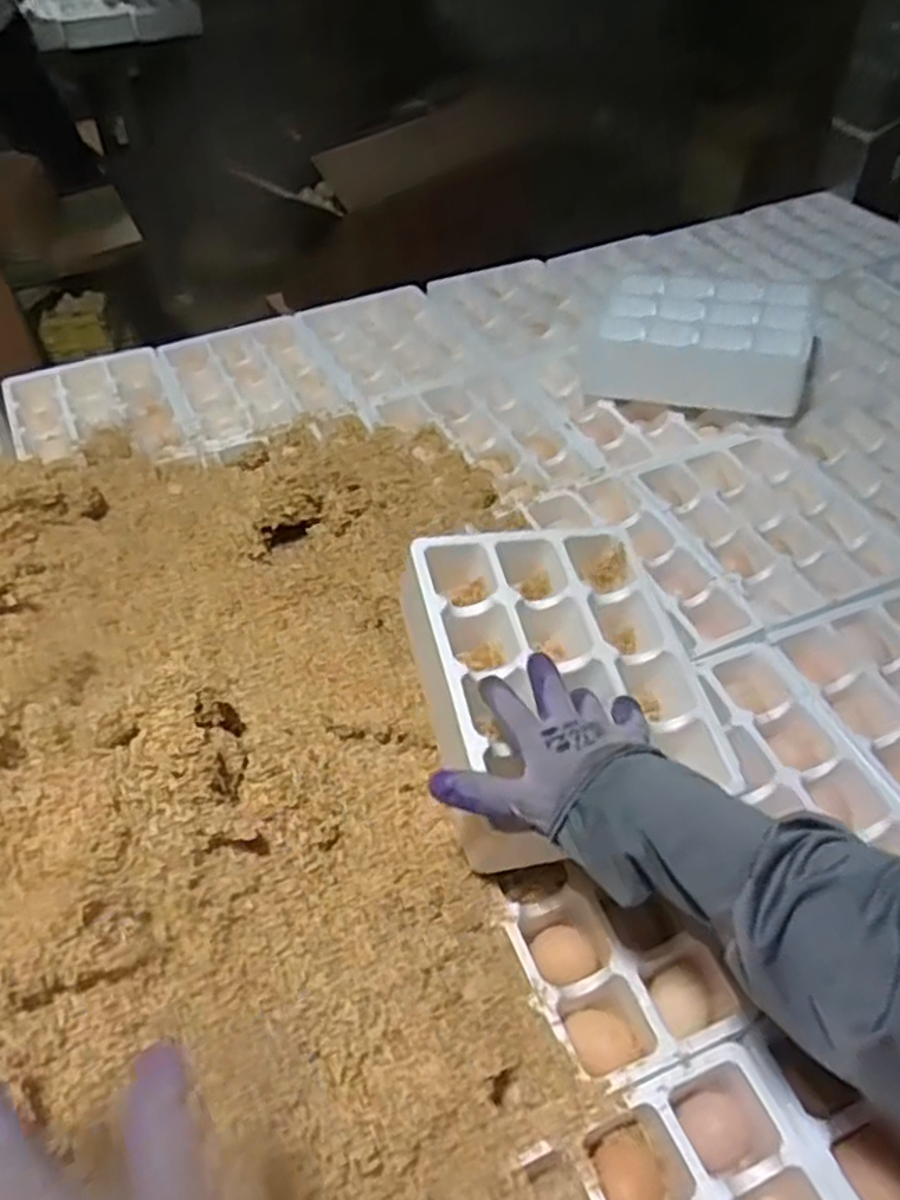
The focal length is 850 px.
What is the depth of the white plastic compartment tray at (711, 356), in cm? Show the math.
Edge pixels: (581, 329), (812, 354)
Physical size ≈ 26.9 cm
Size in the image = √((812 - 581)² + (354 - 329)²) = 232 px
Distance = focal length · physical size / size in the image = 850 · 26.9 / 232 = 98.6 cm
